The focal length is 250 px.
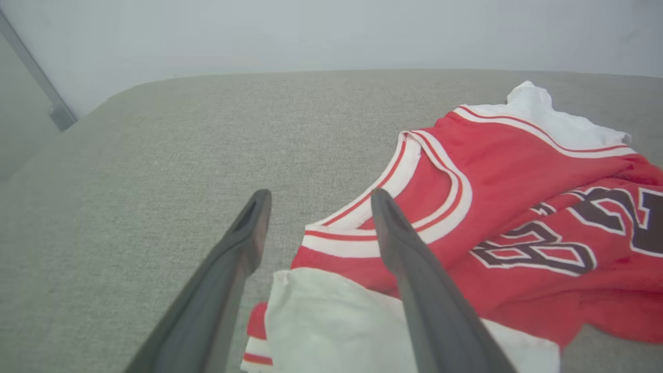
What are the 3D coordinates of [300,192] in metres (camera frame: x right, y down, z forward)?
(-0.025, 0.013, 0.213)

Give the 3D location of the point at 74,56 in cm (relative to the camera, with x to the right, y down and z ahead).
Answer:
(-60.6, -29.0, 57.0)

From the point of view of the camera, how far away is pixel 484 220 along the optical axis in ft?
0.541

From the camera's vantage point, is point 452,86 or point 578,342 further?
point 452,86

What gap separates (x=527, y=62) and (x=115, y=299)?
33.78 inches

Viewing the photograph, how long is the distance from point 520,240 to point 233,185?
0.717 ft

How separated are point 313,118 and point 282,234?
0.499 ft

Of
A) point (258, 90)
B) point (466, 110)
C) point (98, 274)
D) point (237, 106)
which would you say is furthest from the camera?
point (258, 90)

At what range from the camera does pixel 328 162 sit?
9.34 inches

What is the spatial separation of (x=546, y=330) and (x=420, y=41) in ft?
1.969

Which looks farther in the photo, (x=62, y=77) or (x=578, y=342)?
(x=62, y=77)

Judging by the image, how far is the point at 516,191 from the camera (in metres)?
0.183

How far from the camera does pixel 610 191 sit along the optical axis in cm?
16.7

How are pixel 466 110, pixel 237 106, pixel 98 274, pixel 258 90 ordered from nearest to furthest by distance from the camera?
pixel 98 274 < pixel 466 110 < pixel 237 106 < pixel 258 90

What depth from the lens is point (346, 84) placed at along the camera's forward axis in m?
0.365

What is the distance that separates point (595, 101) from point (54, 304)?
0.594 meters

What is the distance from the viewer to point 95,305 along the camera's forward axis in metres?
0.158

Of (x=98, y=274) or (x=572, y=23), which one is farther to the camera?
(x=572, y=23)

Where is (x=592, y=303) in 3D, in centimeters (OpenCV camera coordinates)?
(15.9, 7.6, 14.3)

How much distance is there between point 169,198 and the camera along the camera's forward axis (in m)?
0.214

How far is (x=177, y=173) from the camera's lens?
0.767 feet

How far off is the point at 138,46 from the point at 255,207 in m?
0.700

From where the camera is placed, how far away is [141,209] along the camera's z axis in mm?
208
